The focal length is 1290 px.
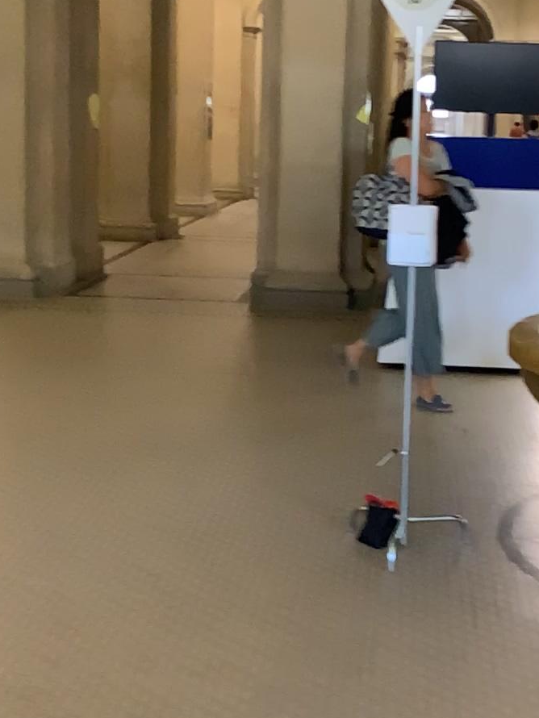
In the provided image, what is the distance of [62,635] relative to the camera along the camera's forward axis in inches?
155

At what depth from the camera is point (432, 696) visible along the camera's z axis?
3.58 meters

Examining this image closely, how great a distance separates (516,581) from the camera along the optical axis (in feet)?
14.4

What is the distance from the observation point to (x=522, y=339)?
4581mm

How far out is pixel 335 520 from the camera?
5.05 metres

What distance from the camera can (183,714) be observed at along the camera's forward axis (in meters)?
3.46
